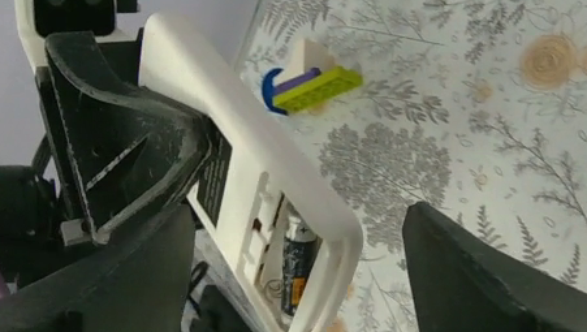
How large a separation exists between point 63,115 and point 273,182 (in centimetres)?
12.6

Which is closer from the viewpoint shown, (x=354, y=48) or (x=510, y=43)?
(x=510, y=43)

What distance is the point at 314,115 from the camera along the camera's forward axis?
0.569 metres

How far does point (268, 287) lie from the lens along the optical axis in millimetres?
180

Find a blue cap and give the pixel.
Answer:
(270, 90)

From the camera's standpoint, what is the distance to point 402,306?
446 millimetres

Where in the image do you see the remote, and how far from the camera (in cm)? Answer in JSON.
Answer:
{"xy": [245, 154], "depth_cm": 17.1}

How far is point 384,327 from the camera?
0.457 m

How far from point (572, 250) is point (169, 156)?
0.890 ft

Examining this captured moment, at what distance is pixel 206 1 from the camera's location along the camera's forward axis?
2.426ft

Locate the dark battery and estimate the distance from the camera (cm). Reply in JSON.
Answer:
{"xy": [298, 263], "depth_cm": 16.8}

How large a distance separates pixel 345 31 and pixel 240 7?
265 millimetres

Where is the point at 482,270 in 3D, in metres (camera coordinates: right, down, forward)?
(0.032, 0.017, 0.094)

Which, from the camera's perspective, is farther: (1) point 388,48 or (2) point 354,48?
(2) point 354,48

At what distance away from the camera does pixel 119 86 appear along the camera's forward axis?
229mm

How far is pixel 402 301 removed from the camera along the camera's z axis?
17.60 inches

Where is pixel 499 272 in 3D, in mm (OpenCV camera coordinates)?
(34, 18, 94)

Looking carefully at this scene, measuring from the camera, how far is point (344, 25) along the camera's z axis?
21.85 inches

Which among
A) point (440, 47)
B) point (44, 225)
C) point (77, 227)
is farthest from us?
point (440, 47)

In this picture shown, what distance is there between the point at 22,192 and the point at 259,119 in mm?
198
